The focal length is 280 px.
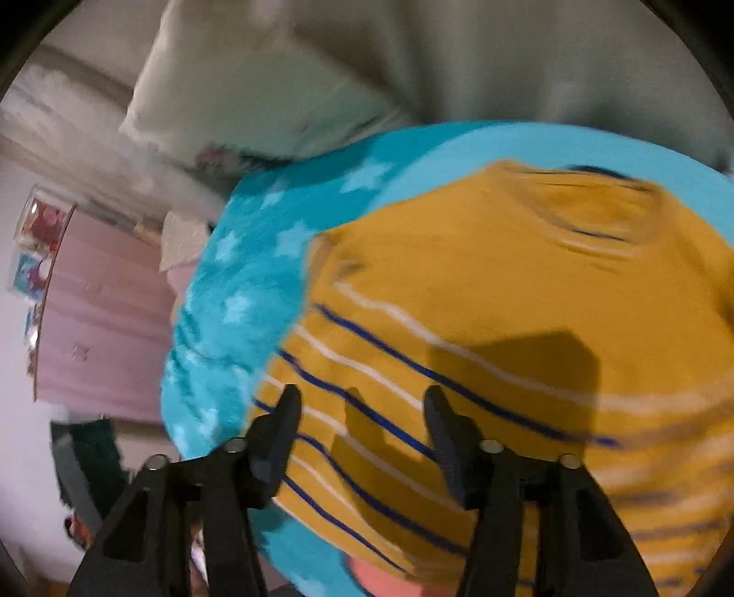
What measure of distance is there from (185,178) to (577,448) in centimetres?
58.1

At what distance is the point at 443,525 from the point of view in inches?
4.74

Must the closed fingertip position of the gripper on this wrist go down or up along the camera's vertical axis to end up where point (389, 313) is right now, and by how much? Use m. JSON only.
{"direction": "up", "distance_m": 0.038}

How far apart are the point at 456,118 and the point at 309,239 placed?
21.0cm

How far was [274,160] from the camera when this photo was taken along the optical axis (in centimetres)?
27.5

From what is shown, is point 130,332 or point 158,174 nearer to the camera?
point 158,174

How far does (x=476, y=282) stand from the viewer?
16.1 centimetres

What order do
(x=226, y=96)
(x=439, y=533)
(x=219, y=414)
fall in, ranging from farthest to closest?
(x=219, y=414), (x=226, y=96), (x=439, y=533)

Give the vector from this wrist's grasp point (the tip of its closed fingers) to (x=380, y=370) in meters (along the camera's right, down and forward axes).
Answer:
(0.010, -0.004, 0.040)

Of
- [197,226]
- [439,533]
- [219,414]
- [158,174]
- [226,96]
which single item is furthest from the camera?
[197,226]

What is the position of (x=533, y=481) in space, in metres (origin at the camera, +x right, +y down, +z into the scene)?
(0.050, 0.048, 0.061)

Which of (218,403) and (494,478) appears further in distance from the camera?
(218,403)

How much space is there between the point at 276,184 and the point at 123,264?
1355 millimetres

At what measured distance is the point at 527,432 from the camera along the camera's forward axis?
123mm

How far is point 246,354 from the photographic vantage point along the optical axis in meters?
0.283

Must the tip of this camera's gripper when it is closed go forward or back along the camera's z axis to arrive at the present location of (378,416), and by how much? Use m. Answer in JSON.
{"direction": "forward", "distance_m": 0.034}

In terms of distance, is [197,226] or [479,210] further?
[197,226]

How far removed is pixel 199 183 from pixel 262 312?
0.308 meters

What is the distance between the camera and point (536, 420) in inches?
4.83

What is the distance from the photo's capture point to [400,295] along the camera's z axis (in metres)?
0.179

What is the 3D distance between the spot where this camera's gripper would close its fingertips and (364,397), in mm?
43

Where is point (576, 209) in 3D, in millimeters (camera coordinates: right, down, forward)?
(139, -70, 134)

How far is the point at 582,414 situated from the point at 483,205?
14.6cm

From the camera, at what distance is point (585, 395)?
11.1 centimetres

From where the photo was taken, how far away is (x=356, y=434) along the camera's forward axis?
16.5 centimetres

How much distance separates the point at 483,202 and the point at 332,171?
184 mm

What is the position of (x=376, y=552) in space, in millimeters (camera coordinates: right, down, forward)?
(10, 155, 138)
